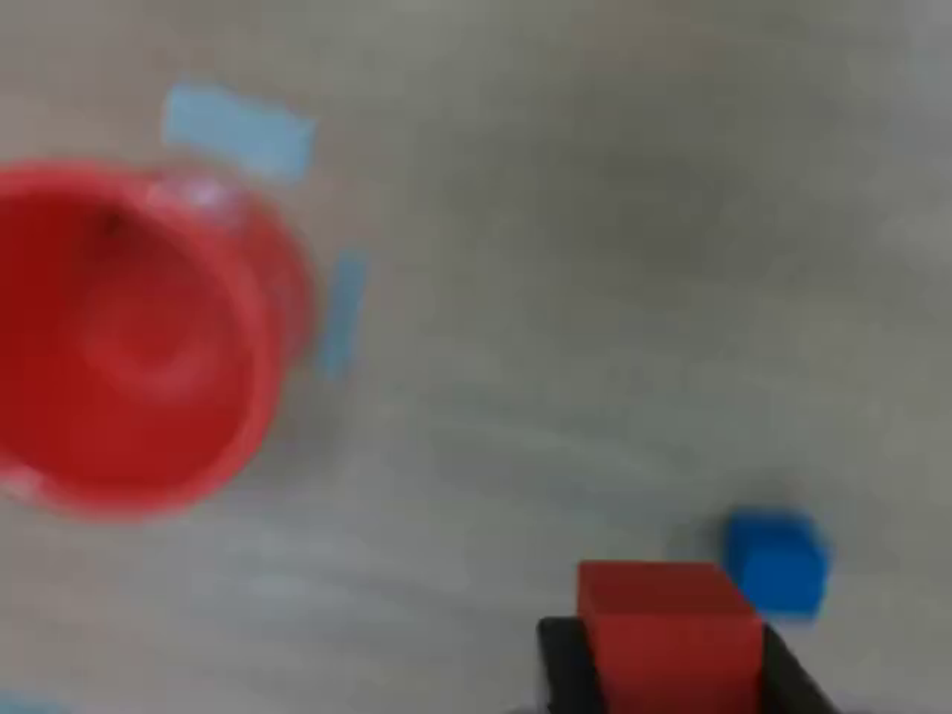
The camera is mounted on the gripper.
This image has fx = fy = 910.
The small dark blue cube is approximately 33 millimeters in width.
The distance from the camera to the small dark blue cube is 283 millimeters.
